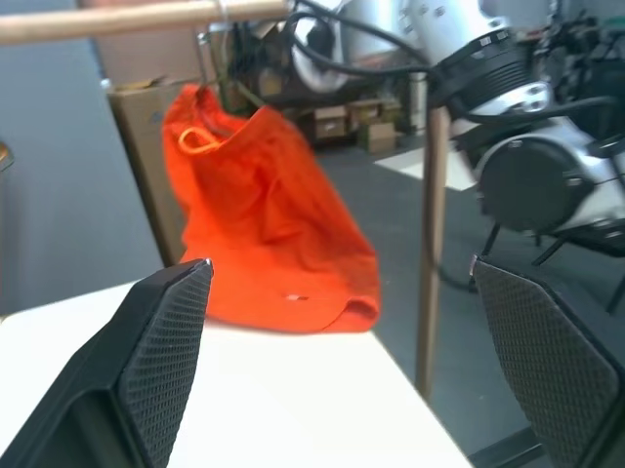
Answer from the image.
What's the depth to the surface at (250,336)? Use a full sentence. The photo places the surface at (250,336) at a depth of 14.9in.
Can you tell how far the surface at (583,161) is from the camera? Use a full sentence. Along the camera's viewing axis, the surface at (583,161) is 8.9in out.
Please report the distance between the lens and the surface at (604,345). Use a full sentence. Seen from the camera, the surface at (604,345) lies at a depth of 2.4in.
